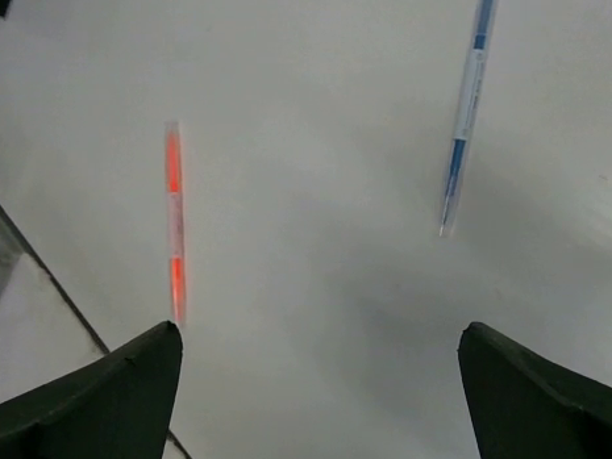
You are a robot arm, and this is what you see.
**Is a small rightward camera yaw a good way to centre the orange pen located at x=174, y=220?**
no

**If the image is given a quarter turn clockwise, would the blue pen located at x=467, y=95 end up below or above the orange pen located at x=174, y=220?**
below

